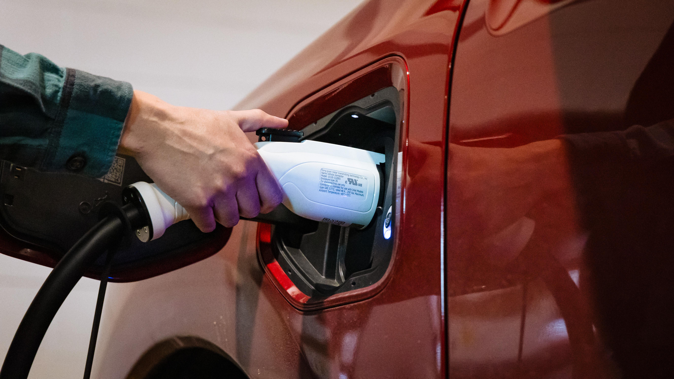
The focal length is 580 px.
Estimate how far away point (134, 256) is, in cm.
55.9
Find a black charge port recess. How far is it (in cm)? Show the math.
Position in the image: (335, 243)
Edge pixels: (317, 300), (380, 91)
Size in pixels = √((380 − 317)² + (300 − 91)²) = 218 px
Real size ≈ 20.1 cm
Distance from the camera = focal length × real size / size in pixels = 580 × 20.1 / 218 = 53.5 cm
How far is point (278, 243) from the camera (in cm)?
56.8
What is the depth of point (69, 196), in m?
0.507
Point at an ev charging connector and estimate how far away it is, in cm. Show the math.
Position in the image: (298, 179)
Edge pixels: (125, 203), (379, 173)
Size in pixels = √((379 − 125)² + (203 − 173)²) = 256 px
Real size ≈ 22.5 cm
Distance from the camera = focal length × real size / size in pixels = 580 × 22.5 / 256 = 51.0 cm
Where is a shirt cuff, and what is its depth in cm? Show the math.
Position in the image: (88, 123)
Edge pixels: (70, 171), (104, 78)
Size in pixels = √((104 − 70)² + (171 − 78)²) = 99 px
Real size ≈ 7.6 cm
Distance from the camera = focal length × real size / size in pixels = 580 × 7.6 / 99 = 44.5 cm
